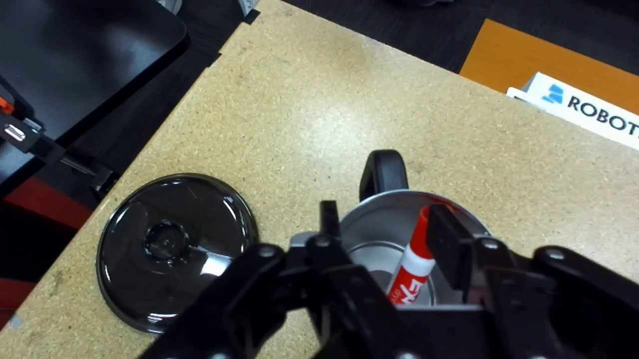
**Question:** Give the depth of the spot at (254, 124) relative to the camera. Reply in plain English.
**Answer:** It's 319 mm away.

**Question:** Range to the spot at (575, 206)? Reply in plain English.
**Answer:** I'd estimate 293 mm.

**Question:** The spot at (22, 141) is it farther from camera than the spot at (496, 128)? (Y/N)
**Answer:** N

